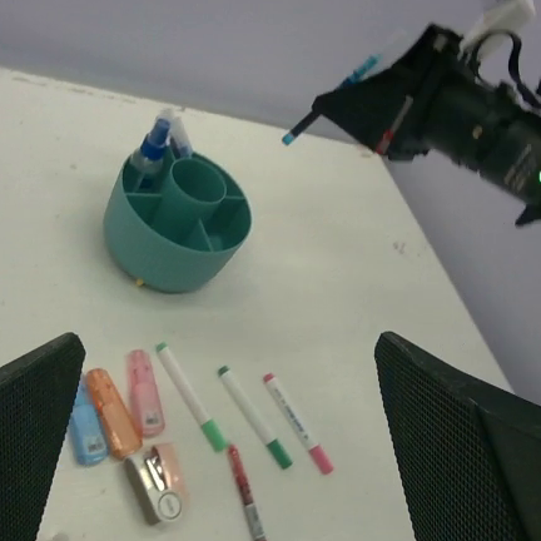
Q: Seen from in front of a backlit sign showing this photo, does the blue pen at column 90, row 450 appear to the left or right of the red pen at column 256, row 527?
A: left
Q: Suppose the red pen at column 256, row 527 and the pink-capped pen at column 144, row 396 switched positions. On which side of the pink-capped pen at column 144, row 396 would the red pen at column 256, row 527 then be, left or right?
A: left
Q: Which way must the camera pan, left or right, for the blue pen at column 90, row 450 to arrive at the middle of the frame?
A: left
